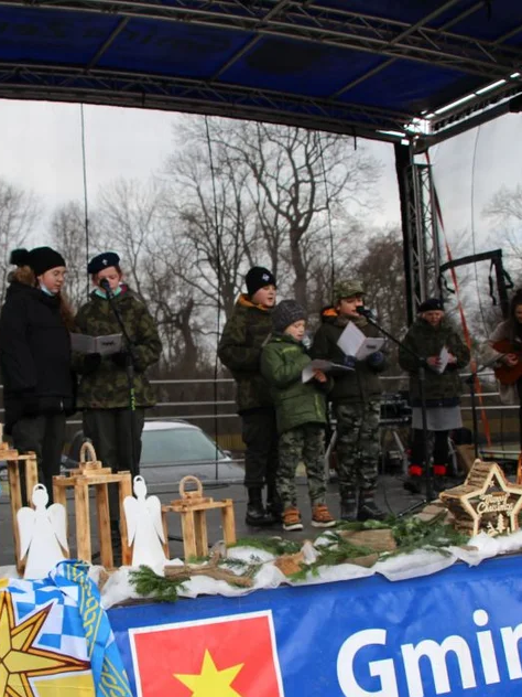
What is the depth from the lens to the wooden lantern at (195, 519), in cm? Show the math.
Edge pixels: (179, 482), (208, 552)
Actual span across the view ≈ 29.5 cm
Span in the image = √((208 − 179)² + (552 − 482)²) = 76 px
Focal length ≈ 890 px
Distance from the camera = focal length × actual span ÷ span in the image = 890 × 29.5 ÷ 76 = 345.5 cm
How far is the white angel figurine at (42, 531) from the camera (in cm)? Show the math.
Edge pixels: (37, 483), (41, 578)
Actual span across the view ≈ 33.3 cm
Span in the image = √((41 − 37)² + (578 − 483)²) = 95 px
Distance from the camera = focal length × actual span ÷ span in the image = 890 × 33.3 ÷ 95 = 312.0 cm
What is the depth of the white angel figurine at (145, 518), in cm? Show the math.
Edge pixels: (140, 475), (149, 568)
Actual span across the view ≈ 33.7 cm
Span in the image = √((149 − 140)² + (568 − 475)²) = 93 px
Distance from the camera = focal length × actual span ÷ span in the image = 890 × 33.7 ÷ 93 = 322.5 cm
